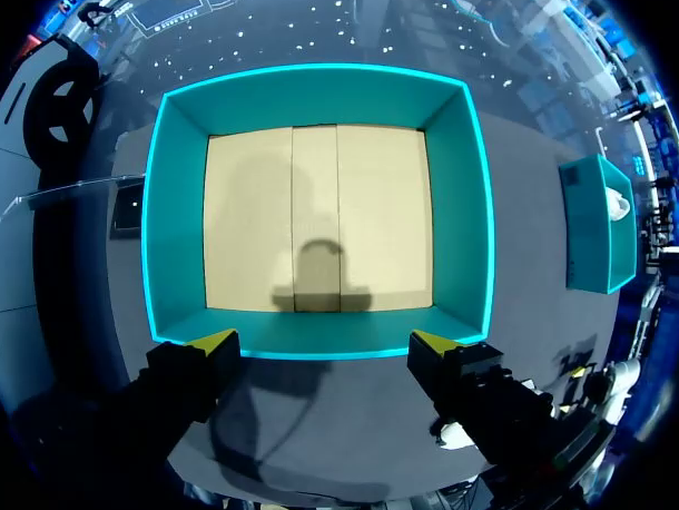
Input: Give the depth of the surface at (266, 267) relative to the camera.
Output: 0.329 m
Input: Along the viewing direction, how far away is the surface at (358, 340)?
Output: 0.229 m
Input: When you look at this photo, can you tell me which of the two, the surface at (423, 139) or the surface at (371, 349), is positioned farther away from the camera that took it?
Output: The surface at (423, 139)
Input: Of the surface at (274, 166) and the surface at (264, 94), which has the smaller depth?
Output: The surface at (264, 94)
